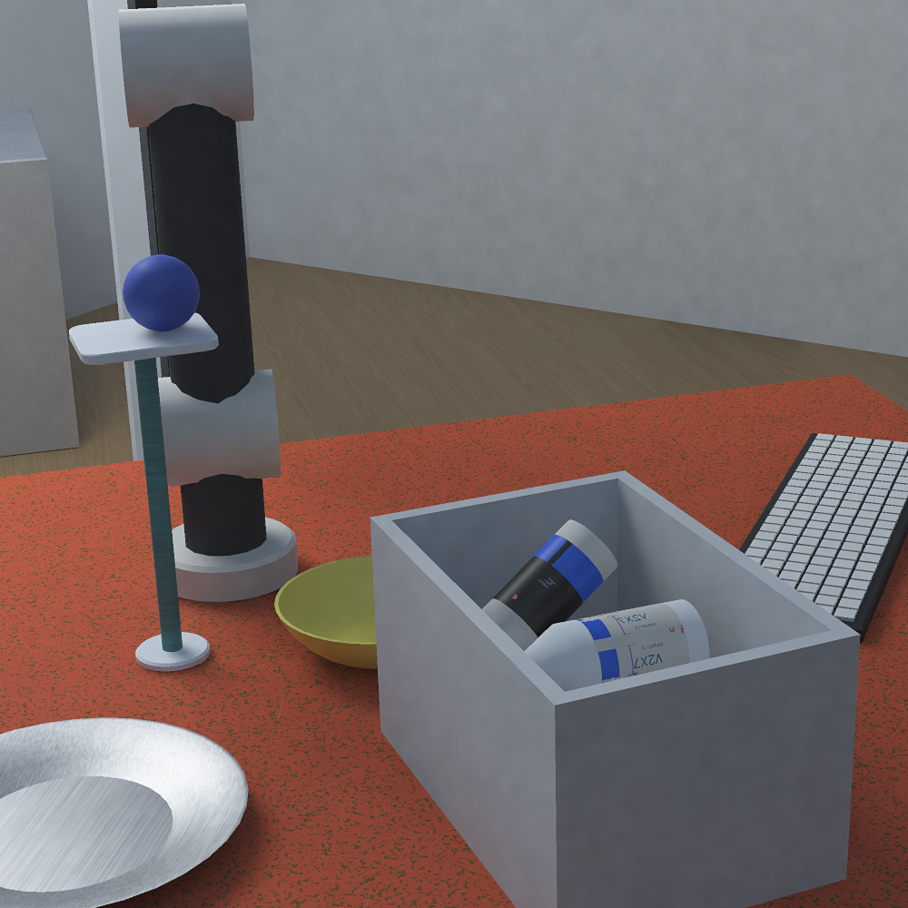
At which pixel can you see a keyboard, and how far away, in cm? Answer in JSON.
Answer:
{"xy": [837, 524], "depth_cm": 159.6}

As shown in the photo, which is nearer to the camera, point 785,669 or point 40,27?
point 785,669

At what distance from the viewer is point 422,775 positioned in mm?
1229

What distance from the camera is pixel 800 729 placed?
1.060m

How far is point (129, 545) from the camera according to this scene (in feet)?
5.388

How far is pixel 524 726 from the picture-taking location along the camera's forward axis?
3.391ft

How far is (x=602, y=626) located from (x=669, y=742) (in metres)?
0.135

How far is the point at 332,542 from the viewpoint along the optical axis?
163.4 cm

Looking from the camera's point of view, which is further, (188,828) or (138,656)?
(138,656)

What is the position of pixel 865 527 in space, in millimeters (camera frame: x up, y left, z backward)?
(-65, -368, -1591)

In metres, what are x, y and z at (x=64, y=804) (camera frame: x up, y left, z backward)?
(-0.239, 0.266, -1.217)

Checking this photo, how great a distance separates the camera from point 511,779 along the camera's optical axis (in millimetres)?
1067

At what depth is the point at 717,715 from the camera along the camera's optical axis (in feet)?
3.387

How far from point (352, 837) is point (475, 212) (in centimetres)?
372.4

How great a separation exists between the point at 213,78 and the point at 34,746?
21.13 inches

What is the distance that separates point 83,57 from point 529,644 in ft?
12.279

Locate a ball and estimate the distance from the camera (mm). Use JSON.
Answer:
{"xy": [161, 292], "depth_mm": 1300}

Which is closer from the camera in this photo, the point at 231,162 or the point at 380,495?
the point at 231,162

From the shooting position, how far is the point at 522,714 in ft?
3.389
